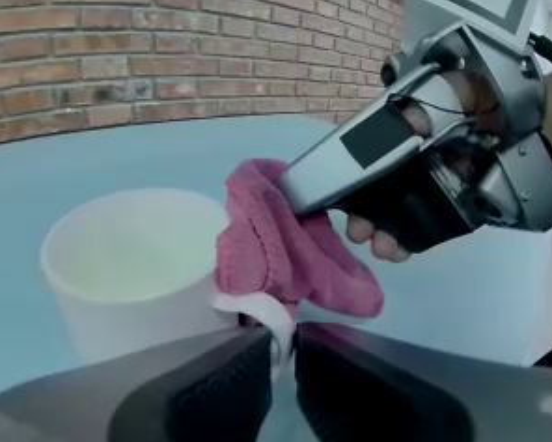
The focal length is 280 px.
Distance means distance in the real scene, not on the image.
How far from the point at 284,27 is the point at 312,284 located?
0.800m

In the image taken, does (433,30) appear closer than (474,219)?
Yes

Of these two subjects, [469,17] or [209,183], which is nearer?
[469,17]

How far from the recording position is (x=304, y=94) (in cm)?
83.8

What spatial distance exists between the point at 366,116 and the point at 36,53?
2.146 feet

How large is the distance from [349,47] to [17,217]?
3.317 ft

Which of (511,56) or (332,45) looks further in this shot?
(332,45)

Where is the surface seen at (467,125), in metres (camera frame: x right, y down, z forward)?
(0.086, -0.040, 0.107)

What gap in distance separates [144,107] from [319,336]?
66.2cm

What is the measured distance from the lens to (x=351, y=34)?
0.826 m

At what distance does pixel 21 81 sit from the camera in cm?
40.4

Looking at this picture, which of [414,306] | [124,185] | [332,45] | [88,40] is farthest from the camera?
[332,45]

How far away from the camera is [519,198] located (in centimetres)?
10.7

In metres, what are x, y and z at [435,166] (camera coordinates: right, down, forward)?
(0.080, -0.026, 0.129)

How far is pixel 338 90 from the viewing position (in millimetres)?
916

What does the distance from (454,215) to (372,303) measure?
63 millimetres

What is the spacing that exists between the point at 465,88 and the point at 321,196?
0.082 metres

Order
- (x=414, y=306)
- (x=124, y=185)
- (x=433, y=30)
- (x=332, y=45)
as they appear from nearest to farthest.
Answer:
(x=433, y=30), (x=414, y=306), (x=124, y=185), (x=332, y=45)

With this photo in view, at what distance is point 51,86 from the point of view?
0.447m

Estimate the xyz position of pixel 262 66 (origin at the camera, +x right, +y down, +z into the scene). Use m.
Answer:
(-0.039, -0.429, 0.706)

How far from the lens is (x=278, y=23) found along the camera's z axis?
0.664 metres

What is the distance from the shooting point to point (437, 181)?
13.0 centimetres

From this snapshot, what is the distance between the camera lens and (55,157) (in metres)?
0.388
